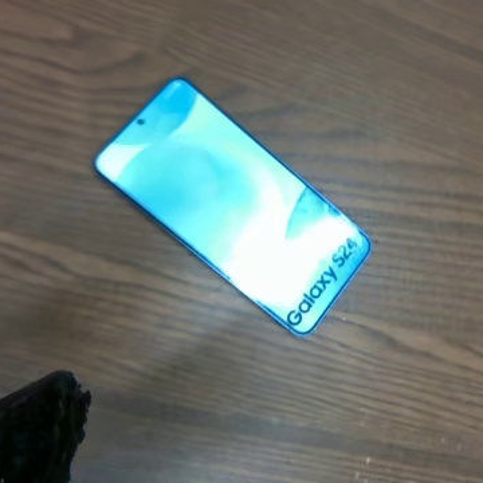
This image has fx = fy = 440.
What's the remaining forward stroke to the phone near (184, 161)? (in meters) Approximately 0.171 meters.
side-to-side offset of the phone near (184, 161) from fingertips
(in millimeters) 62 millimeters to the left or so.
